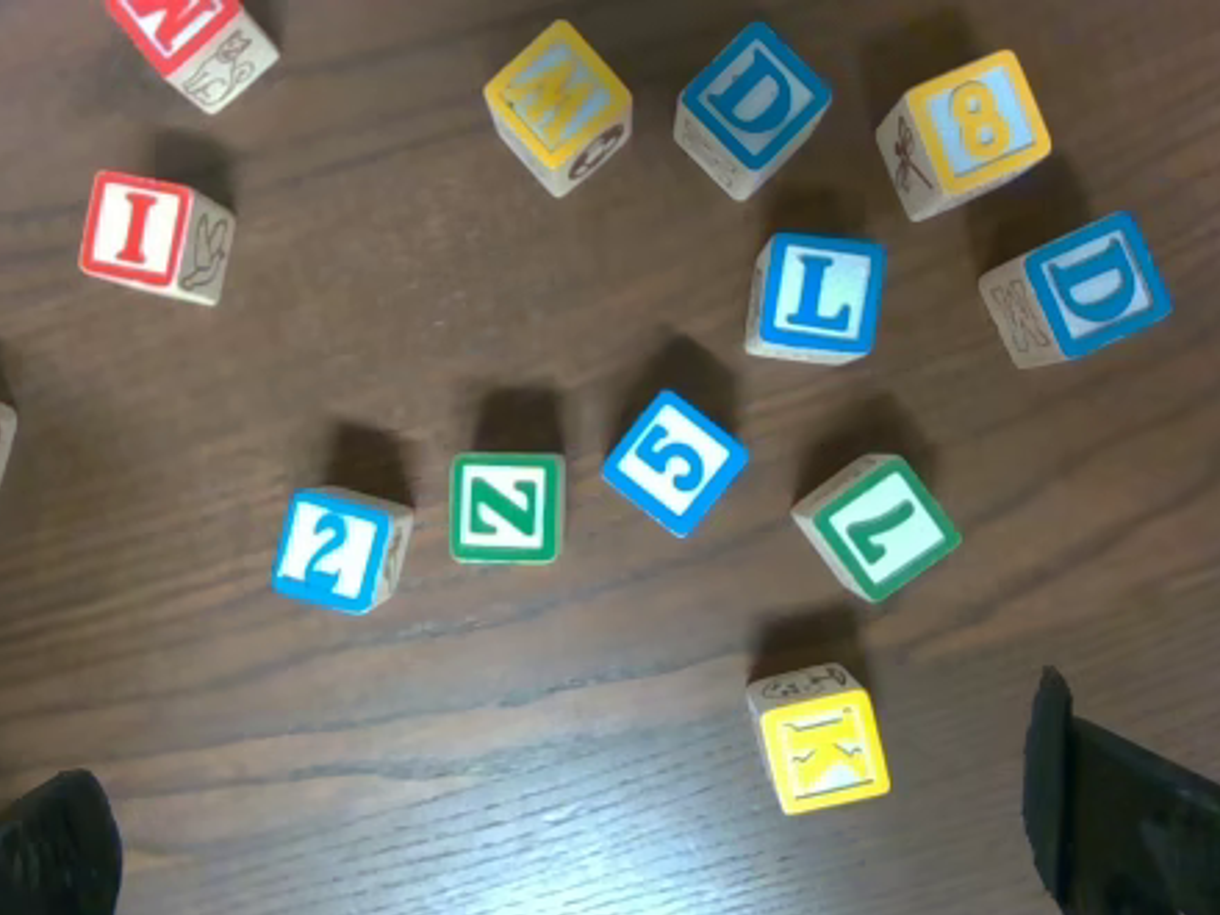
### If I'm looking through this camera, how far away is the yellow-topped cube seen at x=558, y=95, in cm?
About 24.5 cm

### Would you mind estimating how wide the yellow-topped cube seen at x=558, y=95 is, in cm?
About 3.4 cm

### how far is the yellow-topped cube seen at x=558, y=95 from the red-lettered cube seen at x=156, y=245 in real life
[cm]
About 12.1 cm

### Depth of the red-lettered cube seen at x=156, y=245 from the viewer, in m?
About 0.256 m

